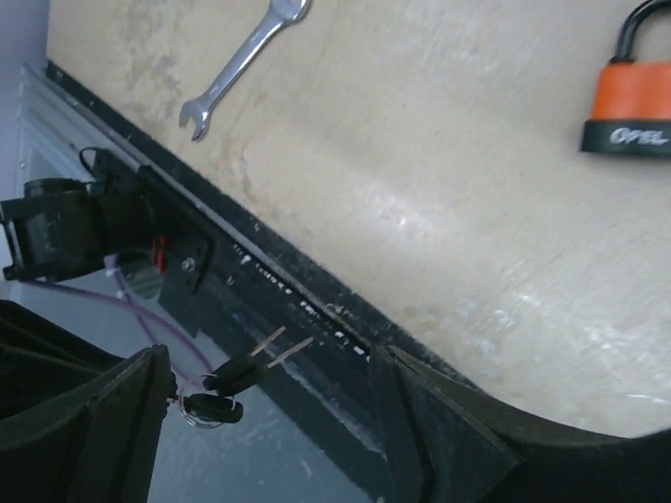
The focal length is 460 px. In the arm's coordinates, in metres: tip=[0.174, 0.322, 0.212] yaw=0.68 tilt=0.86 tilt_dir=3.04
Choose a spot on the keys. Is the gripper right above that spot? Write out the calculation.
Keys: at (238, 375)
Going straight down, the gripper lands at: (464, 239)
Offset right in the image ~ -0.043 m
Offset up in the image ~ -0.041 m
Image right, in the arm's axes = (cos(yaw), sin(yaw)) = (cos(0.68), sin(0.68)) = (0.778, 0.629)
Image up, in the arm's axes = (-sin(yaw), cos(yaw)) = (-0.629, 0.778)
Move = offset right * image right + offset up * image up = -0.043 * (0.778, 0.629) + (-0.041) * (-0.629, 0.778) = (-0.008, -0.059) m
Target = tip + move = (0.174, 0.322) + (-0.008, -0.059) = (0.166, 0.263) m
Length of the move = sqrt((-0.008)**2 + (-0.059)**2) = 0.060 m
Lined up (within 0.02 m)? 0.060 >= 0.02, so no
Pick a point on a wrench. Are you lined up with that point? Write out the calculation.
Wrench: at (243, 58)
Going straight down, the gripper lands at: (464, 239)
Offset right in the image ~ -0.184 m
Offset up in the image ~ 0.128 m
Image right, in the arm's axes = (cos(yaw), sin(yaw)) = (cos(0.68), sin(0.68)) = (0.778, 0.629)
Image up, in the arm's axes = (-sin(yaw), cos(yaw)) = (-0.629, 0.778)
Move = offset right * image right + offset up * image up = -0.184 * (0.778, 0.629) + 0.128 * (-0.629, 0.778) = (-0.224, -0.016) m
Target = tip + move = (0.174, 0.322) + (-0.224, -0.016) = (-0.050, 0.306) m
Length of the move = sqrt((-0.224)**2 + (-0.016)**2) = 0.225 m
Lined up (within 0.02 m)? 0.225 >= 0.02, so no
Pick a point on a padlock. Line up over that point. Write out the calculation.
Padlock: at (648, 99)
Going straight down, the gripper lands at: (464, 239)
Offset right in the image ~ 0.083 m
Offset up in the image ~ 0.082 m
Image right, in the arm's axes = (cos(yaw), sin(yaw)) = (cos(0.68), sin(0.68)) = (0.778, 0.629)
Image up, in the arm's axes = (-sin(yaw), cos(yaw)) = (-0.629, 0.778)
Move = offset right * image right + offset up * image up = 0.083 * (0.778, 0.629) + 0.082 * (-0.629, 0.778) = (0.013, 0.116) m
Target = tip + move = (0.174, 0.322) + (0.013, 0.116) = (0.187, 0.438) m
Length of the move = sqrt(0.013**2 + 0.116**2) = 0.117 m
Lined up before moving (within 0.02 m)? 0.117 >= 0.02, so no
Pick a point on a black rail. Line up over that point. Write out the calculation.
Black rail: at (286, 305)
Going straight down, the gripper lands at: (464, 239)
Offset right in the image ~ -0.145 m
Offset up in the image ~ -0.079 m
Image right, in the arm's axes = (cos(yaw), sin(yaw)) = (cos(0.68), sin(0.68)) = (0.778, 0.629)
Image up, in the arm's axes = (-sin(yaw), cos(yaw)) = (-0.629, 0.778)
Move = offset right * image right + offset up * image up = -0.145 * (0.778, 0.629) + (-0.079) * (-0.629, 0.778) = (-0.063, -0.153) m
Target = tip + move = (0.174, 0.322) + (-0.063, -0.153) = (0.111, 0.169) m
Length of the move = sqrt((-0.063)**2 + (-0.153)**2) = 0.165 m
Lined up before moving (within 0.02 m)? 0.165 >= 0.02, so no
